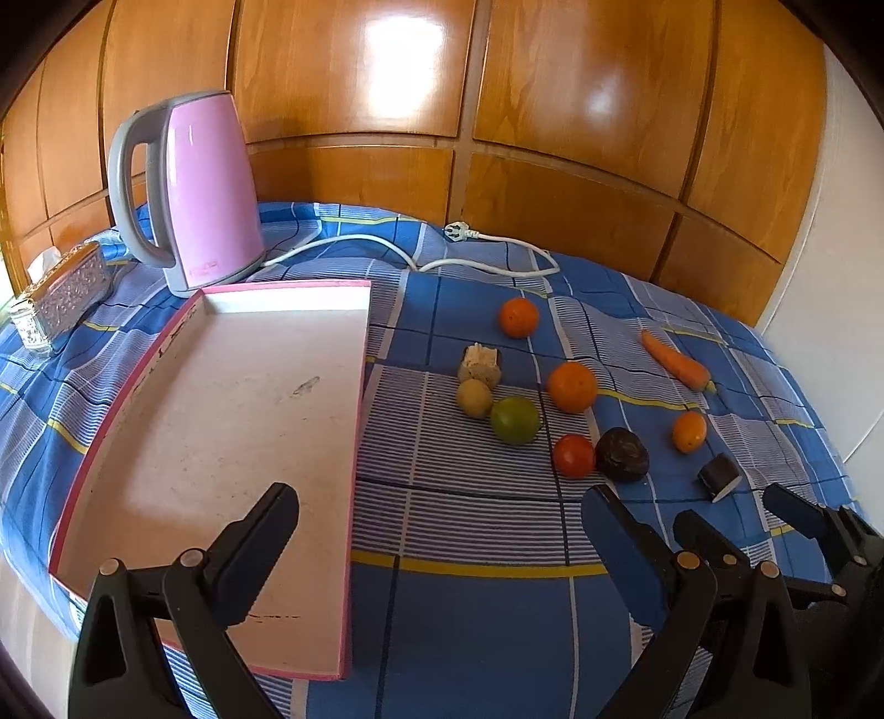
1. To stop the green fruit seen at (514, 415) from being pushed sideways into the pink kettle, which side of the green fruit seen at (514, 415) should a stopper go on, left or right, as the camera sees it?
Left.
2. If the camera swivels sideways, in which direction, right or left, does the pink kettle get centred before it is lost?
Left.
